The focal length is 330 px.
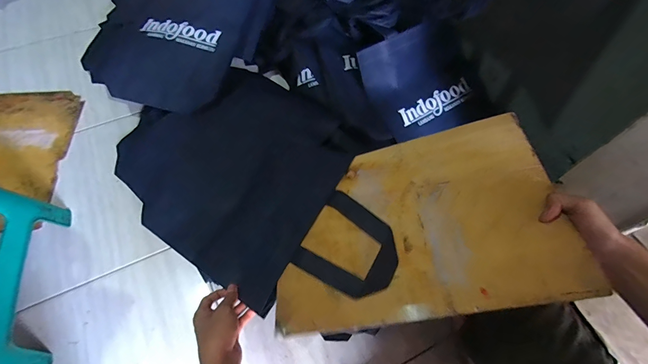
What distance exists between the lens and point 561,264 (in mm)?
383

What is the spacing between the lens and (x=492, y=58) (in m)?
0.781

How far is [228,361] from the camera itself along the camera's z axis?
16.22 inches

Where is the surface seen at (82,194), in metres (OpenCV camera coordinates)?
(-0.551, 0.028, 0.745)

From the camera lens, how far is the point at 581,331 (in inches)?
18.76

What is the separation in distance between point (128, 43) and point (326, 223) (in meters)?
0.719

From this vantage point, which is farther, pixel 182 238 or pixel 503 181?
pixel 182 238

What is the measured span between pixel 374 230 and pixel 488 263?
153 millimetres

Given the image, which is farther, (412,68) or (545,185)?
(412,68)

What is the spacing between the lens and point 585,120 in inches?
26.62

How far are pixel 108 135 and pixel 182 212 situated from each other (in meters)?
0.380

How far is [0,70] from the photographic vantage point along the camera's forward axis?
36.30 inches

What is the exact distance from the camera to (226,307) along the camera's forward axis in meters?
0.464

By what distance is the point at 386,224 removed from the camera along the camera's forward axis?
47.6 centimetres

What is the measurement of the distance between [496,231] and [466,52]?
549mm

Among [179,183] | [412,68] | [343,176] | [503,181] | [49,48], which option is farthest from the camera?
[49,48]

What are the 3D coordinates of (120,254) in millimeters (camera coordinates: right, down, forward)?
(-427, 152, 686)

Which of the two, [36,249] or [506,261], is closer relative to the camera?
[506,261]

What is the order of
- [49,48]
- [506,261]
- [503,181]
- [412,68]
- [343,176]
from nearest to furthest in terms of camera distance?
[506,261], [503,181], [343,176], [412,68], [49,48]

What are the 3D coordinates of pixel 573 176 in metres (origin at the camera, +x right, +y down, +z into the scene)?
(0.417, -0.008, 0.544)

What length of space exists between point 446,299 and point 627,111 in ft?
1.865

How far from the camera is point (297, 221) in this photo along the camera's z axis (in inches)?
20.72

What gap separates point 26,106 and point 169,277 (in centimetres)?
64.4
